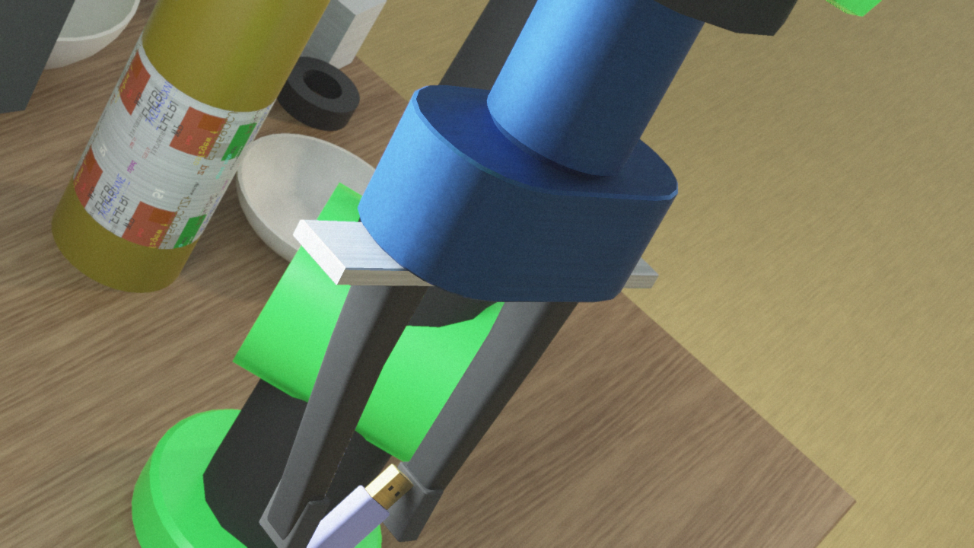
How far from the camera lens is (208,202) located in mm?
1224

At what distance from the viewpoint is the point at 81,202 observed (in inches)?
48.29

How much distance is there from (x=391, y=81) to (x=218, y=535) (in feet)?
5.70

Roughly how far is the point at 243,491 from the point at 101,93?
0.41m

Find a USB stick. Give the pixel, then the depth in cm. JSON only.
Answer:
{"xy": [361, 511], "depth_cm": 63.6}

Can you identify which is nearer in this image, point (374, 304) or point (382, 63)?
point (374, 304)

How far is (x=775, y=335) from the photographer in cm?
279.2

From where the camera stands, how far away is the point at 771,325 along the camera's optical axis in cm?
280.6

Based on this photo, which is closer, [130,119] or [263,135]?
[130,119]

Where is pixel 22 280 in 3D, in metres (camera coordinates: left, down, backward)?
(0.281, 0.004, -1.213)

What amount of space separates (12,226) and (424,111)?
0.74m

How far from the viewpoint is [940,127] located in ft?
11.64

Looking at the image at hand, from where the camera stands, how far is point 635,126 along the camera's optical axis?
0.56 metres

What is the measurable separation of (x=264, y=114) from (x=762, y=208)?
191.8 centimetres

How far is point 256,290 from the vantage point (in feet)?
4.31

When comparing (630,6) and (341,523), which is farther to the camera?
(341,523)

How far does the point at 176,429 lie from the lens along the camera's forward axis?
1135 millimetres

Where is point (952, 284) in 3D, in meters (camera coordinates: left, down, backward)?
(-0.732, 0.016, -3.151)
